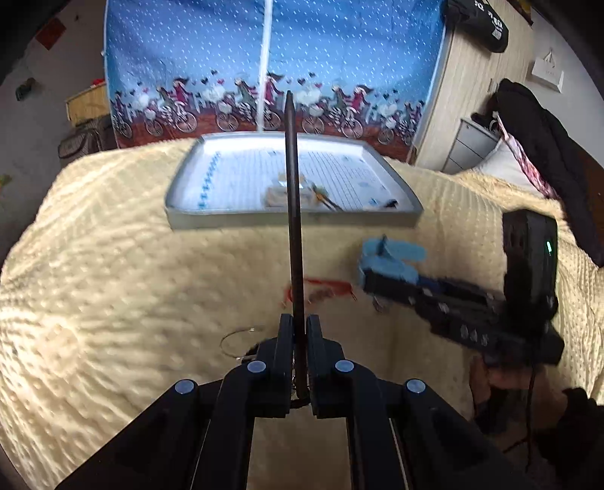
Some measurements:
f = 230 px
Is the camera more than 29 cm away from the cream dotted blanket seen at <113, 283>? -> No.
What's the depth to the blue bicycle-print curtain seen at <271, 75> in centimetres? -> The depth is 67.7 cm.
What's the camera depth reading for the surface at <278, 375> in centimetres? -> About 7.7 cm from the camera.
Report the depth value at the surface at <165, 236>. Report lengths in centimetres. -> Looks like 23.7 cm.
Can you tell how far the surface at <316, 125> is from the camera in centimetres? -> Close to 87.1 cm.
